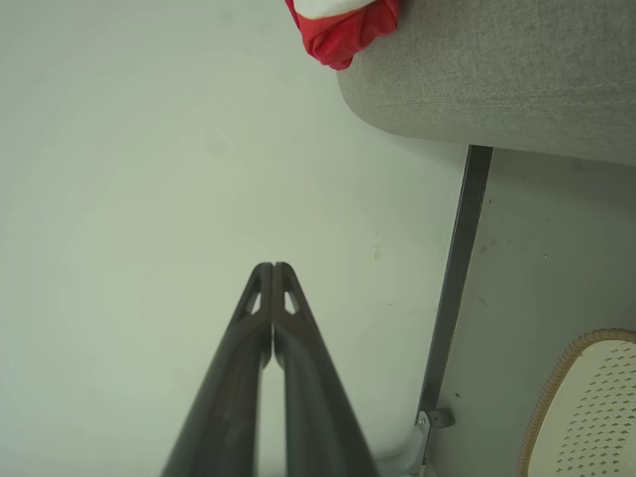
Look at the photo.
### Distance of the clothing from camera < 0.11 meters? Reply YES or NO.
NO

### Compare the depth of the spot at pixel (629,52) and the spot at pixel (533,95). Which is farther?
spot at pixel (533,95)

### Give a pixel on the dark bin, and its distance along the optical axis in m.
Not found

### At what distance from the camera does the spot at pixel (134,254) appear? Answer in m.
0.567

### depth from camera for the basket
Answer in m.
0.403

